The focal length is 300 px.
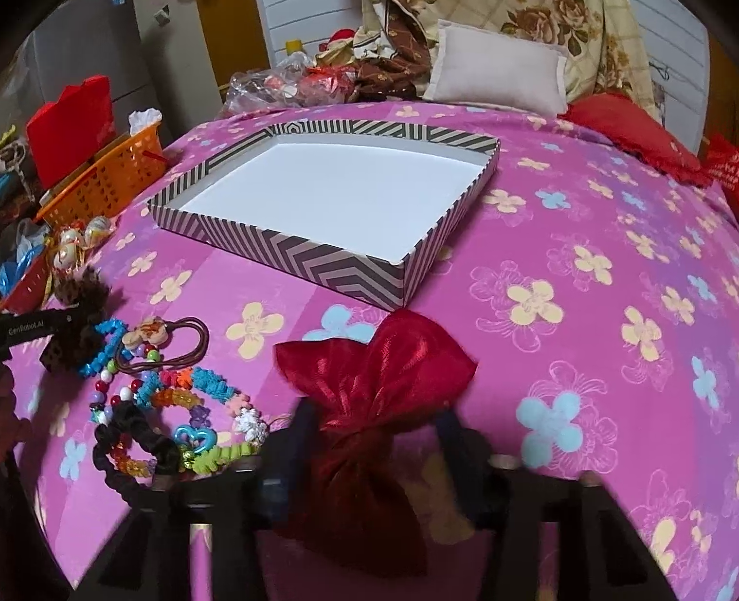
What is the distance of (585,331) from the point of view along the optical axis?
14.1 centimetres

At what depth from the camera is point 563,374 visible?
0.414ft

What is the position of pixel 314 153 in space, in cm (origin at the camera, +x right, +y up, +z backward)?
(-7.0, 19.2, -35.1)

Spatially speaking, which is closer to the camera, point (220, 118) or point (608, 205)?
point (608, 205)

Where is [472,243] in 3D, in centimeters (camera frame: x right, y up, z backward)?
(7.2, 4.1, -20.1)

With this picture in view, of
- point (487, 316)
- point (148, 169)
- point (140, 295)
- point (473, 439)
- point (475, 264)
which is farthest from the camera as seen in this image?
point (148, 169)

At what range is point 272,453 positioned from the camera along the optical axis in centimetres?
7.6

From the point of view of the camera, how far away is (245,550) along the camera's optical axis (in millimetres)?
42

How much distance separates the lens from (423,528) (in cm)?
9.0

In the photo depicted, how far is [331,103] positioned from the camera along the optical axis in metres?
0.699

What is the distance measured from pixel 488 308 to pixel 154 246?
0.333 meters

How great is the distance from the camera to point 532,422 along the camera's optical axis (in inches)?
4.45

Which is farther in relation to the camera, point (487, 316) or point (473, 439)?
point (487, 316)

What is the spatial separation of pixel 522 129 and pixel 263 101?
2.372 ft

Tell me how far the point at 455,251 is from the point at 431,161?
156 millimetres

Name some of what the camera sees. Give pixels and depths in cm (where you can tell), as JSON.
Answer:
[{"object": "striped shallow box", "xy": [288, 247], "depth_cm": 16.7}, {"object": "red satin bow", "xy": [381, 358], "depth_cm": 12.3}, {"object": "pale pillow", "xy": [497, 67]}, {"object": "red cushion", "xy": [629, 125]}]

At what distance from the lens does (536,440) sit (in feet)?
0.352

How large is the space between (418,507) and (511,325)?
10.5 cm
